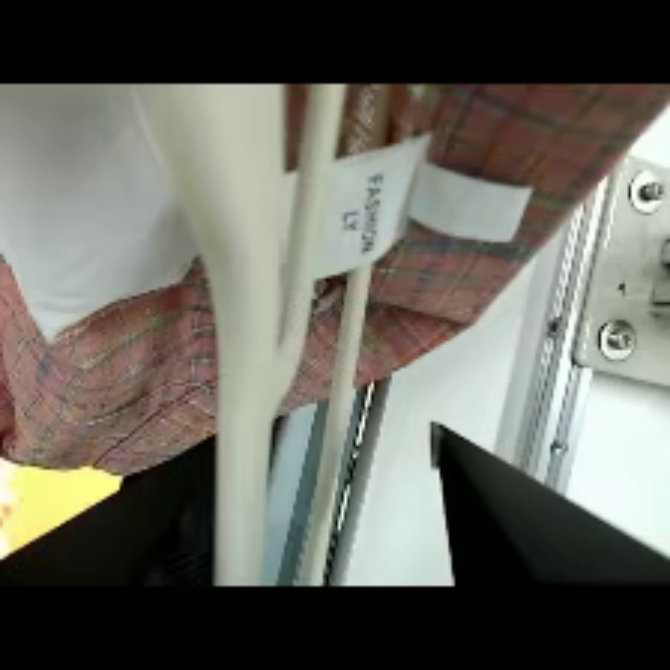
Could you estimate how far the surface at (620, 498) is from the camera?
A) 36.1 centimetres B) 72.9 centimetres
A)
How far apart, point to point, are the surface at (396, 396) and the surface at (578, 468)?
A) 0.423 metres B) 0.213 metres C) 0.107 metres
C)
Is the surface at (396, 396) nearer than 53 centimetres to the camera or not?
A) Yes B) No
A)
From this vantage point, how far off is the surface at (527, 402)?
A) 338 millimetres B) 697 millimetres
A)
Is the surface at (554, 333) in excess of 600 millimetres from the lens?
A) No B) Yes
A)
